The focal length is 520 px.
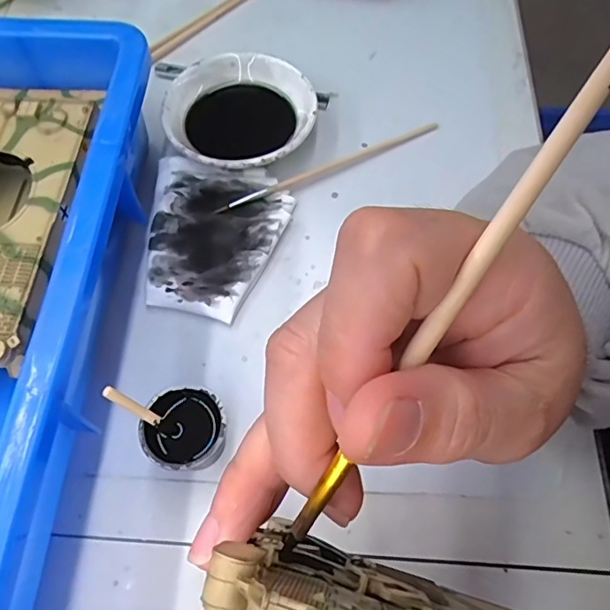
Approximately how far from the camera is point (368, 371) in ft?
0.322

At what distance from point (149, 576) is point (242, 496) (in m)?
0.141

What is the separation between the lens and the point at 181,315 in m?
0.285

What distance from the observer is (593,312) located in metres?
0.196

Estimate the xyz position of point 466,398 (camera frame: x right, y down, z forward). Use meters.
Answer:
(0.032, 0.018, 0.101)

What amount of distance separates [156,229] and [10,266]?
3.31 inches

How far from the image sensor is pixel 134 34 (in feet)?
0.932

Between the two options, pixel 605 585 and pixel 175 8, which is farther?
pixel 175 8

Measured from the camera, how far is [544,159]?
0.308ft

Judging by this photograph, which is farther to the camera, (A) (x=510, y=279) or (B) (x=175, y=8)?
(B) (x=175, y=8)

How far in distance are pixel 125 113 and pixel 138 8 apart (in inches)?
8.19

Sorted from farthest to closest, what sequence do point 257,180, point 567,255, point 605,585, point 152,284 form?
point 257,180
point 152,284
point 605,585
point 567,255

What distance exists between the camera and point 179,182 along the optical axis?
31.0 centimetres

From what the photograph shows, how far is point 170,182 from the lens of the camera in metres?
0.311

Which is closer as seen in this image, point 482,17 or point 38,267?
point 38,267

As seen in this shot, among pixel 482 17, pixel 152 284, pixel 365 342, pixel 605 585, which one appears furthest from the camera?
pixel 482 17

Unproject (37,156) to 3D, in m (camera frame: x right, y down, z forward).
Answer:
(-0.138, -0.076, 0.266)

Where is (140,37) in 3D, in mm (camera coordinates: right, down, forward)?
(-90, -147, 284)

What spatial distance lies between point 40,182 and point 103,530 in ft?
0.563

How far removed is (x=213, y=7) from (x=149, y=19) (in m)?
0.050

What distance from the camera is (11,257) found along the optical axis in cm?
23.7

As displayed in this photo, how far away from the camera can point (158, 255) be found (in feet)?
0.964

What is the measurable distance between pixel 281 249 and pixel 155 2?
0.830 ft
